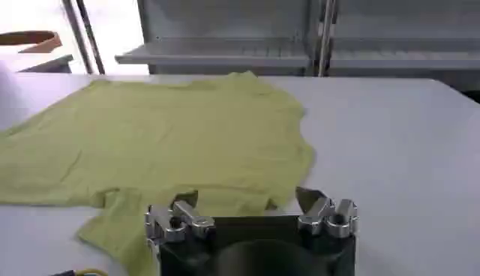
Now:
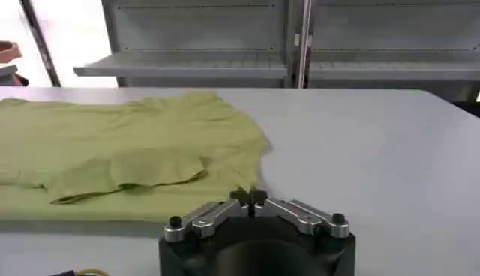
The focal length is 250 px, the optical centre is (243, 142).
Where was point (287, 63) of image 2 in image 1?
[309, 51]
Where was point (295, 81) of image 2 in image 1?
[316, 69]
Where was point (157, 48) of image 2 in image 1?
[186, 37]
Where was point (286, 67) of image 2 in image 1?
[309, 56]
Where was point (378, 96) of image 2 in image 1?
[392, 85]
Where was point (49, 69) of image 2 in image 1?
[96, 57]
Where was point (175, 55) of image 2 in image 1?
[203, 44]
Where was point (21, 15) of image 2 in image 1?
[61, 5]
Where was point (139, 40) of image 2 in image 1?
[170, 30]
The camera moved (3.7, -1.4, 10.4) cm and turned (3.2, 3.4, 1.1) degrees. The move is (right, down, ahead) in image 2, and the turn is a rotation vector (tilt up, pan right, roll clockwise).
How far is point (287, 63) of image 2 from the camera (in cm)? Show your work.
In image 1: (309, 51)
Lens distortion: small
Without the rotation = (309, 51) rotated by (-3.2, -3.4, -1.1) degrees = (291, 67)
Shift in x = 291 - 287 = 4 px, too small to triangulate
Depth ≈ 99.4 cm
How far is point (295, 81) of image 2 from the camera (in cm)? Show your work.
In image 1: (316, 69)
Lens distortion: small
Without the rotation = (316, 69) rotated by (-3.2, -3.4, -1.1) degrees = (298, 84)
Shift in x = 298 - 295 = 3 px, too small to triangulate
Depth ≈ 89.5 cm
